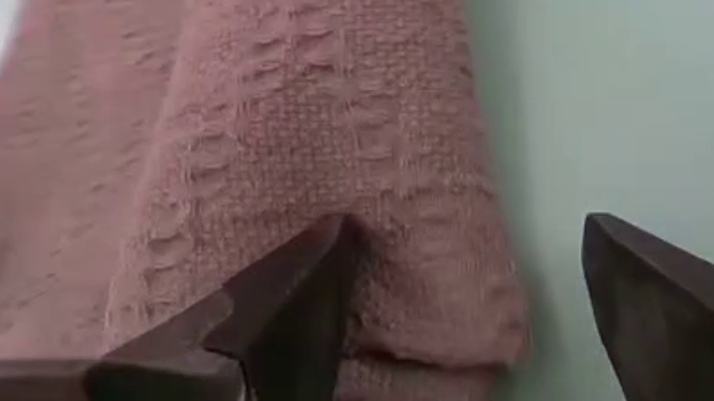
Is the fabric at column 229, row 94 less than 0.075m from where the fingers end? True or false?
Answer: True.
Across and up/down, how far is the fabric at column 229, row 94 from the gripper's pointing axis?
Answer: Left by 0.047m, up by 0.024m.
